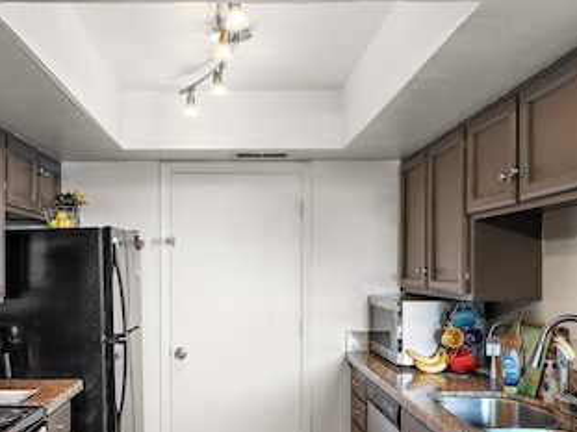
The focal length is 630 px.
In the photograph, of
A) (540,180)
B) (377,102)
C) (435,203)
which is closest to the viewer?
(540,180)

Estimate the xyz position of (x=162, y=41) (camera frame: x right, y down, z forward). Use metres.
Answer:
(-0.58, -0.78, 2.90)

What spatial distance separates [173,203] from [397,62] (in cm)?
189

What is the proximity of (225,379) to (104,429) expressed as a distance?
42.2 inches

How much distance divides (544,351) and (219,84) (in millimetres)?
1879

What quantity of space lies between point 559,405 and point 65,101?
2301 mm

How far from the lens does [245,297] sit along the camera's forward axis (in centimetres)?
396

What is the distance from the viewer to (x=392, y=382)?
2938 millimetres

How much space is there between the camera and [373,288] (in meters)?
4.01

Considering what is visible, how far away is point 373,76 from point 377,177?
121cm

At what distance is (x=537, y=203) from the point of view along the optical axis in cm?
233

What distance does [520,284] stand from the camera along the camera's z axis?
2976 mm

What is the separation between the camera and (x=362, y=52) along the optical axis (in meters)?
3.13

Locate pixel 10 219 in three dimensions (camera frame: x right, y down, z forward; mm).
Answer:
(-1628, 22, 3555)

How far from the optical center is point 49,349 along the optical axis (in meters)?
2.97

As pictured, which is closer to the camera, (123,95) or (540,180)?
(540,180)

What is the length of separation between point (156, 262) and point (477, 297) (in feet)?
6.40

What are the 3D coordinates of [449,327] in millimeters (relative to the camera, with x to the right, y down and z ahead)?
(832, 586, 3307)

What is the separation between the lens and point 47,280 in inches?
118

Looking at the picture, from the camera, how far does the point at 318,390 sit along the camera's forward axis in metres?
3.93

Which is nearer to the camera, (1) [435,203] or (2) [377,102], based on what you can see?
(2) [377,102]

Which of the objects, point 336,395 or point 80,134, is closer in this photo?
point 80,134

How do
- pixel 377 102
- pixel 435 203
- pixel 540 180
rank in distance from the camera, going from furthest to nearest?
pixel 435 203 → pixel 377 102 → pixel 540 180
